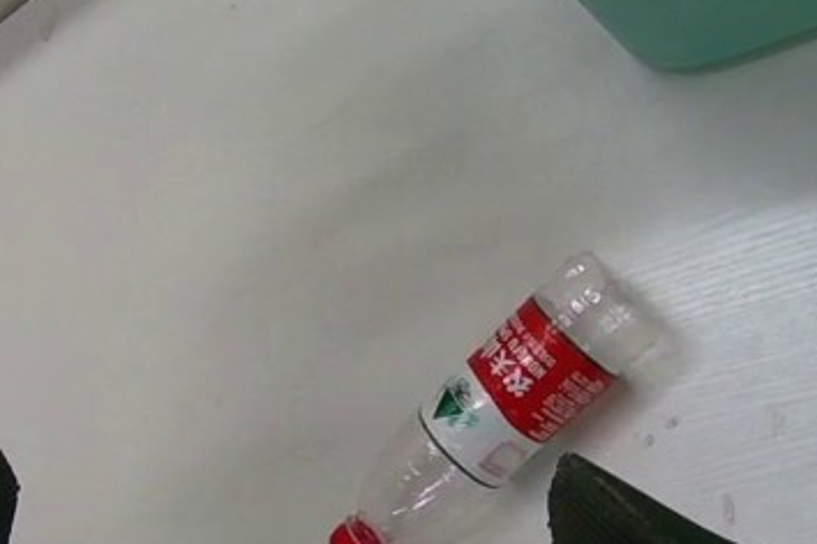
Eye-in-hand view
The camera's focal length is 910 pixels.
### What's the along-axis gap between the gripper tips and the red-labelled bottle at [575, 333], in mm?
Something like 221 mm.

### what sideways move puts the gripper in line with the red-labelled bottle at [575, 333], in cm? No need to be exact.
Just about 14 cm right.

